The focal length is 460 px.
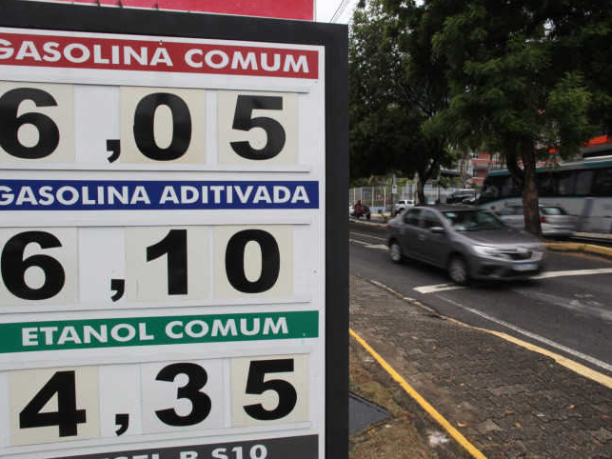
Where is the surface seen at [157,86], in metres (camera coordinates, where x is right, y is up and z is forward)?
(-0.50, 0.48, 1.52)

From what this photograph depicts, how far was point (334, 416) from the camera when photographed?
1.68 m

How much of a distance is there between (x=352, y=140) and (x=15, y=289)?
2387 cm

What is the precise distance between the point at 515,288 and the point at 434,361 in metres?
4.71

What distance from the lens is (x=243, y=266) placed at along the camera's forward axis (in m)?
1.59

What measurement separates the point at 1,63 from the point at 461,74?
1538 cm

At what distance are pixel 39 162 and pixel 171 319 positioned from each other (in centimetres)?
67

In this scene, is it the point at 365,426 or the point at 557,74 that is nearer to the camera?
the point at 365,426

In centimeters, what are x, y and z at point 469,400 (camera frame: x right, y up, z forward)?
(140, -147, 392)

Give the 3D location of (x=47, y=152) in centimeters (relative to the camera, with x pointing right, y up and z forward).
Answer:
(-84, 25, 147)

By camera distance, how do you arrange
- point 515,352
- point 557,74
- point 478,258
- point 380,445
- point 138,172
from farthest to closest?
1. point 557,74
2. point 478,258
3. point 515,352
4. point 380,445
5. point 138,172

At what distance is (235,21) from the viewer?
157cm

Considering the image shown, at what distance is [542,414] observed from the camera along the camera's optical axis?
3.67 metres

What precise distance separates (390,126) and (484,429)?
21.2 metres

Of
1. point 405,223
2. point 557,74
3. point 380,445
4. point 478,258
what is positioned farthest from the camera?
point 557,74

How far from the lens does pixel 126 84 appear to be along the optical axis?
1.51 meters

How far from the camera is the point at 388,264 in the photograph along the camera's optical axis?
11703mm

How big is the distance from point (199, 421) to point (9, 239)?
2.85 feet

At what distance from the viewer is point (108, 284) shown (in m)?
1.52

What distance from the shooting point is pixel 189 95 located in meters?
1.55

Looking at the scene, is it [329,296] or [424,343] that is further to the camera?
[424,343]

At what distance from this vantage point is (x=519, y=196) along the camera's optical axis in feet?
66.9

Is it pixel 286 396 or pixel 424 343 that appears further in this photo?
pixel 424 343
